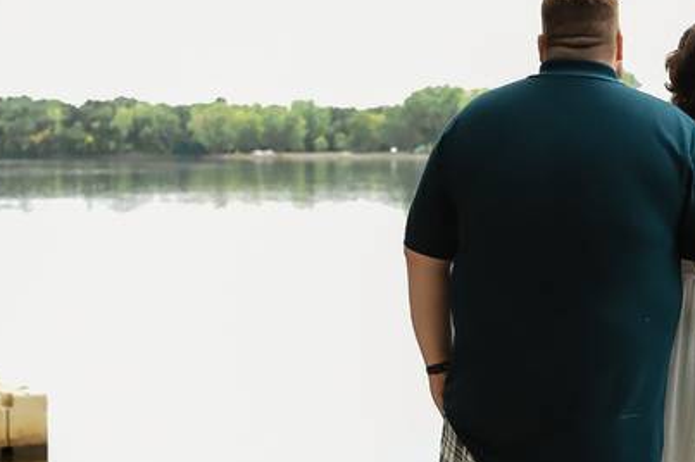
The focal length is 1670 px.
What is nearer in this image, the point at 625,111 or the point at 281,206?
the point at 625,111

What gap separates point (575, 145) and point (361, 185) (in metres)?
74.8

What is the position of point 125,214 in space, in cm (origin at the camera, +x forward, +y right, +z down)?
(4808, -636, -46)

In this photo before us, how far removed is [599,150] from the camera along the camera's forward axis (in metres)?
3.50

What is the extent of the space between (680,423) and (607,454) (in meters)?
0.29

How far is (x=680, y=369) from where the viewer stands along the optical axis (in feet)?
12.3

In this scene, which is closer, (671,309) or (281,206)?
(671,309)

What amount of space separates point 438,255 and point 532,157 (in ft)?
1.17

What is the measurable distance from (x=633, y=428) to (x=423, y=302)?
572 mm

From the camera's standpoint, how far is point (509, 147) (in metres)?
3.58

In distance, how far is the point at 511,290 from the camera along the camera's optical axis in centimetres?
357

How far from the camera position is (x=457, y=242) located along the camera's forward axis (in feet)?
12.3

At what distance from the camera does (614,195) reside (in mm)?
3485

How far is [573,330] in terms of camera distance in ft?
11.5

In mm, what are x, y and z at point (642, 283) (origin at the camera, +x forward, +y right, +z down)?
(3517, 623, 111)

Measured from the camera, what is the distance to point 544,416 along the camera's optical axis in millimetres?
3537

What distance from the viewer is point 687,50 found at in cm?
387

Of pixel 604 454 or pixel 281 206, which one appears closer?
pixel 604 454

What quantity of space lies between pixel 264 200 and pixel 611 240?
5706 cm

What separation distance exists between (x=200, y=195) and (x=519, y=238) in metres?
61.9

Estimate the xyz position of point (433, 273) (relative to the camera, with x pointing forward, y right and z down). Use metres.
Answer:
(3.78, 0.20, 0.10)
